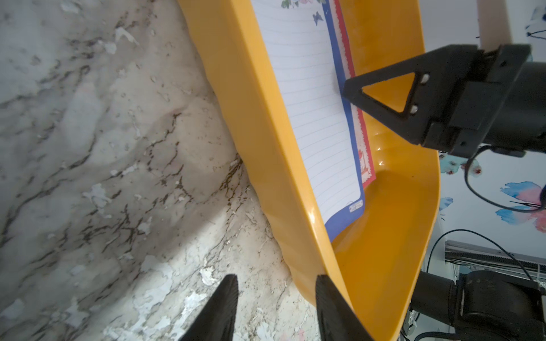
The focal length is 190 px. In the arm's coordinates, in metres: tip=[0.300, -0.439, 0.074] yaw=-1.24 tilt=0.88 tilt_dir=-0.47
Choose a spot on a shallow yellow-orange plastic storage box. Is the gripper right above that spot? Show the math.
Shallow yellow-orange plastic storage box: pixel (372, 259)
Spot straight below the gripper: (226, 256)
Error right in the image ~ 0.144 m
Error up in the image ~ -0.022 m
Image right, in the arm's axes = (cos(yaw), sin(yaw)) = (cos(-1.24), sin(-1.24)) = (0.325, -0.946)
Image up, in the arm's axes = (-sin(yaw), cos(yaw)) = (0.946, 0.325)
Move = error right * image right + error up * image up = 0.144 * (0.325, -0.946) + (-0.022) * (0.946, 0.325) = (0.026, -0.143) m
Target = tip + move = (0.300, -0.439) + (0.026, -0.143) = (0.326, -0.582) m
Length of the move = sqrt(0.026**2 + (-0.143)**2) = 0.145 m
Lined up (within 0.02 m)? 0.145 >= 0.02, so no
